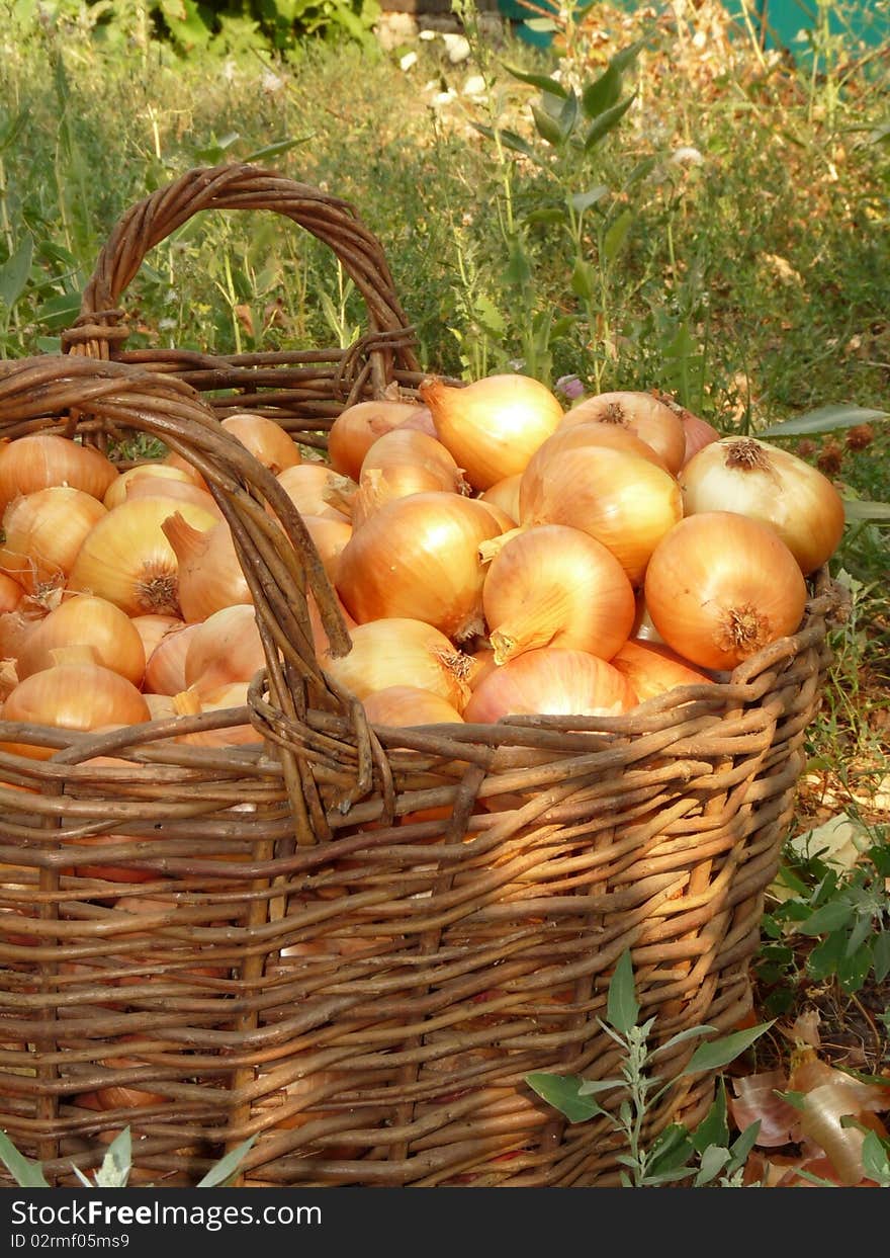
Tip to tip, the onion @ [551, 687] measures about 7 centimetres.
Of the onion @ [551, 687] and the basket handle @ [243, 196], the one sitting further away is the basket handle.
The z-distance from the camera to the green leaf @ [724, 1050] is 86 centimetres.
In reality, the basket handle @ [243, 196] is 15 centimetres wide.
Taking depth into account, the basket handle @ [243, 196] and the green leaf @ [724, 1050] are 51 centimetres apart.
